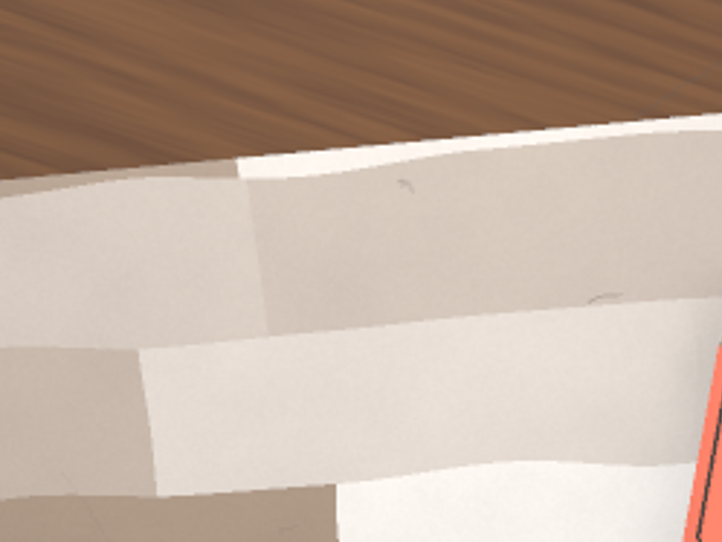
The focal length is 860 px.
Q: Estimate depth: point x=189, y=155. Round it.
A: 13 centimetres
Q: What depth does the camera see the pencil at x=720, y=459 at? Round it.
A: 12 centimetres
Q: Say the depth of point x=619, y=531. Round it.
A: 13 centimetres
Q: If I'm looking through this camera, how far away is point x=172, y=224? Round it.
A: 13 centimetres
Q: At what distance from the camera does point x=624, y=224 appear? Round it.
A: 12 centimetres
